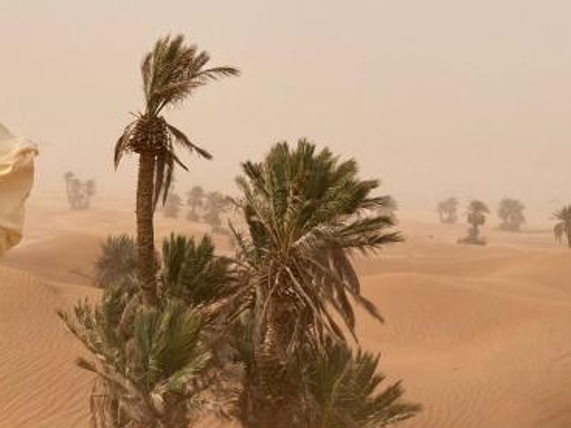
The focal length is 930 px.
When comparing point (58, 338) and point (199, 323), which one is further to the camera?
point (58, 338)

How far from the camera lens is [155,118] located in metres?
14.3

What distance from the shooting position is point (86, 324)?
1335cm

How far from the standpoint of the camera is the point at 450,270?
46.0 m

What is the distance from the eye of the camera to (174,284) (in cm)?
1422

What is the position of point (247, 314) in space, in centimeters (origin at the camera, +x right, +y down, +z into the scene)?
(-54, 138, 1292)

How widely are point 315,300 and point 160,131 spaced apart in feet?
12.8

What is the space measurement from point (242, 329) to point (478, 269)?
112ft

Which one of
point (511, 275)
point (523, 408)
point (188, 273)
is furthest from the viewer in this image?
point (511, 275)

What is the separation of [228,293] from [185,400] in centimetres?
169

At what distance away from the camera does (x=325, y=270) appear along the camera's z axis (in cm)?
1200

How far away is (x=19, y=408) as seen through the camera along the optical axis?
70.7ft

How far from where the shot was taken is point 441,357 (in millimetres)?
26032

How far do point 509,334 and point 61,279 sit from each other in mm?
20114

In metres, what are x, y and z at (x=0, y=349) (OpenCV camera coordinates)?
(-7.42, 3.56, 23.76)

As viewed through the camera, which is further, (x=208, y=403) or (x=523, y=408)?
(x=523, y=408)

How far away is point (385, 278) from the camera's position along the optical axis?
3244 cm

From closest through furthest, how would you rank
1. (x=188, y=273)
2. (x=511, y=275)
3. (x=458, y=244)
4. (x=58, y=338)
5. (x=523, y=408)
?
(x=188, y=273) < (x=523, y=408) < (x=58, y=338) < (x=511, y=275) < (x=458, y=244)

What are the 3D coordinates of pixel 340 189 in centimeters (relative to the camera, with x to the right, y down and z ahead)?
(66, -30, 1164)

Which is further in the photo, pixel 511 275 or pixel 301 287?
pixel 511 275

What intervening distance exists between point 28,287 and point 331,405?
15981 millimetres

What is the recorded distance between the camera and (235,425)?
20600 millimetres

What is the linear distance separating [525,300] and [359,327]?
16.7ft
